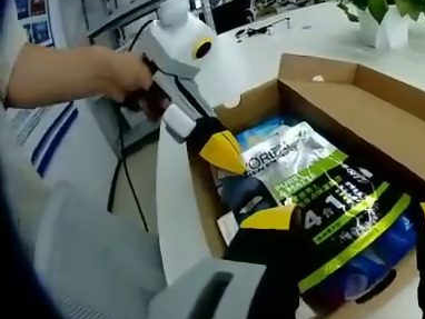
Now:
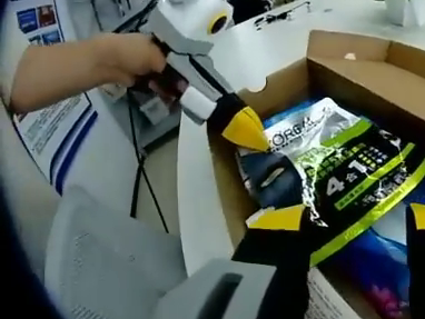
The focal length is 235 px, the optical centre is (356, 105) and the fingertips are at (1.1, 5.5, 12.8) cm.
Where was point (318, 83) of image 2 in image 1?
[287, 103]
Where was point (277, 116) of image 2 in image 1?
[249, 130]
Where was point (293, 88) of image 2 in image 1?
[265, 105]
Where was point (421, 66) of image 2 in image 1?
[384, 90]
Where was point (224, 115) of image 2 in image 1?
[202, 134]
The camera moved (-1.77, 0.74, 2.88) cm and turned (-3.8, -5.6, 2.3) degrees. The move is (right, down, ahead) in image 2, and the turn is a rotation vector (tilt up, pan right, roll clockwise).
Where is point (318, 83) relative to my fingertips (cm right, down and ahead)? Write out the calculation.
Match in image 1: (287, 103)
Lens distortion: small
Corrected for the turn = (287, 103) rotated by (3.8, 5.6, -2.3) degrees = (311, 90)
Parallax in x = 311 - 318 = -7 px, too small to triangulate
Depth by eye ~ 30.5 cm
Right of the camera = (x - centre x) * depth / focal length = (318 - 356) * 30.5 / 235 = -4.9 cm
Down from the camera = (y - centre y) * depth / focal length = (83 - 105) * 30.5 / 235 = -2.9 cm
From the fingertips = (right, down, depth) - fingertips = (-4.9, -2.9, 30.5) - (1.1, 5.5, 12.8) = (-6.0, -8.4, 17.7) cm
Between the fingers? no
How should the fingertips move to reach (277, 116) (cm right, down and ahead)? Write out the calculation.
Match in image 1: (249, 130)
Lens distortion: too large to triangulate
Depth by eye ~ 30.1 cm
Right of the camera ~ -10.5 cm
Down from the camera ~ 1.5 cm
From the fingertips = (right, down, depth) - fingertips = (-10.5, 1.5, 30.1) - (1.1, 5.5, 12.8) = (-11.6, -4.0, 17.3) cm
Between the fingers? no
